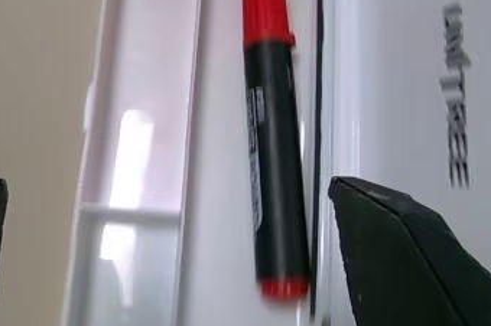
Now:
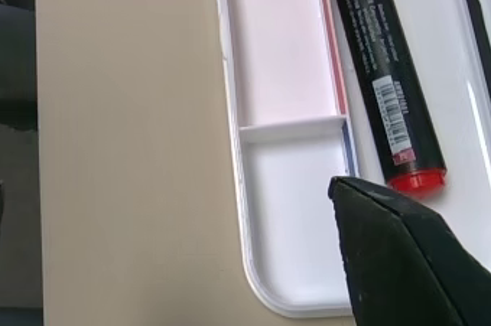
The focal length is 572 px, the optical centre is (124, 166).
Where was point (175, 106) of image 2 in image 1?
[33, 164]
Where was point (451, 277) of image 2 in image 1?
on the gripper
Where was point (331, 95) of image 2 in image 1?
[178, 189]
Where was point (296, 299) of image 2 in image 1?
out of view
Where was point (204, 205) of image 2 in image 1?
[39, 270]
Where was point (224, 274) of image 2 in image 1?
out of view
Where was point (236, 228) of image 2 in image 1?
[63, 298]
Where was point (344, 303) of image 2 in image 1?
out of view
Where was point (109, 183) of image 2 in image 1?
out of view
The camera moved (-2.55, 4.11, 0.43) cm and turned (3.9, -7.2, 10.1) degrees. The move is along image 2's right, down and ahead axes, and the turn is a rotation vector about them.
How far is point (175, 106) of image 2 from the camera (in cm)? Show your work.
In image 1: (33, 164)
Lens distortion: small
Without the rotation = (33, 164) rotated by (-3.9, 7.2, -10.1) degrees = (110, 212)
Shift in y = 212 − 106 = 106 px
Pixels from centre = 212 − 166 = 46 px
Depth = (focal length × move down − pixels from centre × move ahead) / shift = (572 × 4.11 − 46 × 0.43) / 106 = (2350.92 − 19.78) / 106 = 2331.14 / 106 = 22.0 cm
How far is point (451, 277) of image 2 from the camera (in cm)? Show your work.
In image 1: it moves with the camera, so can't triangulate
Estimated depth ≈ 8.2 cm
